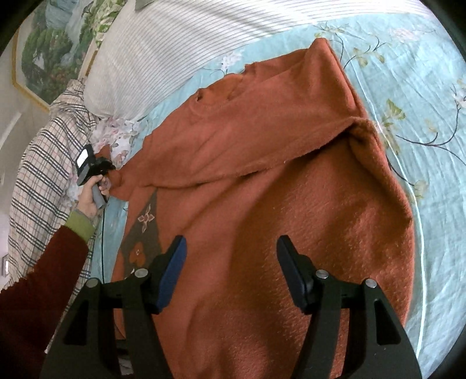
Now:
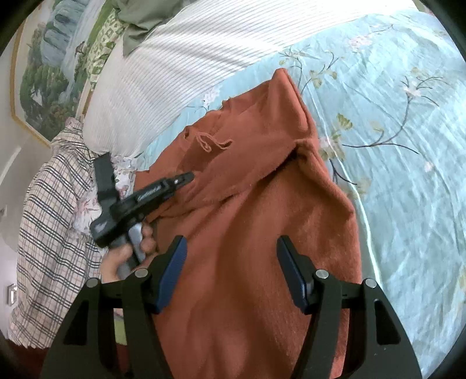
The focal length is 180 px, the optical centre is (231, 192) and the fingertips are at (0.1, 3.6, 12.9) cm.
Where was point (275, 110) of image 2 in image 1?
[314, 81]
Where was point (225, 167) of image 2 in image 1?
[247, 138]
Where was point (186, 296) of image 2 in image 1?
[190, 292]
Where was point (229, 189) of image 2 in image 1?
[254, 164]
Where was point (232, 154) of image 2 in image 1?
[256, 123]
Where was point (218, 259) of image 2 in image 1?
[234, 248]
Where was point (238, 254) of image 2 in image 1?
[261, 244]
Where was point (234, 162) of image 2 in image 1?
[258, 133]
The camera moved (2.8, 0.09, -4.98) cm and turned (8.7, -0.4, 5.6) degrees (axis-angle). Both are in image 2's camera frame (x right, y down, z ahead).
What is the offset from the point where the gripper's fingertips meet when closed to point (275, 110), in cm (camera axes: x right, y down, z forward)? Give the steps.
Same point in image 1: (314, 81)
Lens distortion: too large to triangulate
Depth ≈ 25.7 cm
Right of the camera ≈ 6.9 cm
Down from the camera ≈ -13.1 cm
Offset = (right, down, depth) - fingertips = (6.9, -13.1, 25.7) - (0.1, 3.6, 12.9) = (6.8, -16.7, 12.8) cm
Would closing now pinch that exact spot? no
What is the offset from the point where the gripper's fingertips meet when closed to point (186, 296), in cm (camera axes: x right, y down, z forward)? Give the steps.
Same point in image 1: (190, 292)
Lens distortion: too large to triangulate
Depth ≈ 20.7 cm
Right of the camera ≈ -6.0 cm
Down from the camera ≈ 13.9 cm
Offset = (right, down, depth) - fingertips = (-6.0, 13.9, 20.7) - (0.1, 3.6, 12.9) = (-6.1, 10.3, 7.8) cm
Would closing now pinch that exact spot? no
